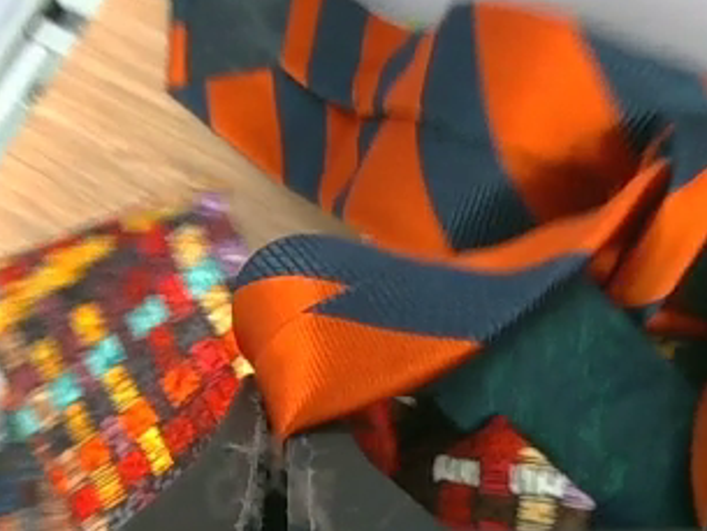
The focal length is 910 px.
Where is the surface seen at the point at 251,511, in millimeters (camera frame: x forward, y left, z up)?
(90, 10, -25)

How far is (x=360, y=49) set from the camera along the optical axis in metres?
0.325

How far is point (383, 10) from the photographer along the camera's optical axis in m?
0.344

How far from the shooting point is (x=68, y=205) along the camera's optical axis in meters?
0.323

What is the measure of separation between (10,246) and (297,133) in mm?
111

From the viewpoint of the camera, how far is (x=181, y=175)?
320 millimetres

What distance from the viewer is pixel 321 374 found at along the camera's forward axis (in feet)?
0.408

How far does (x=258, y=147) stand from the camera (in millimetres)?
315

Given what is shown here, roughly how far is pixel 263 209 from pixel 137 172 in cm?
4.9

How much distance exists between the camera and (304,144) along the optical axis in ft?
1.031

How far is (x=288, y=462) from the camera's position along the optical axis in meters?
0.112

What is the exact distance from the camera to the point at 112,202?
0.321 metres

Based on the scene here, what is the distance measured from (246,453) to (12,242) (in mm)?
242

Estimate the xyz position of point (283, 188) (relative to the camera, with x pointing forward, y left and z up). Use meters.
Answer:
(0.314, 0.024, 0.026)

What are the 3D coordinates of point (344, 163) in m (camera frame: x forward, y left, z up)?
(0.309, 0.003, 0.034)
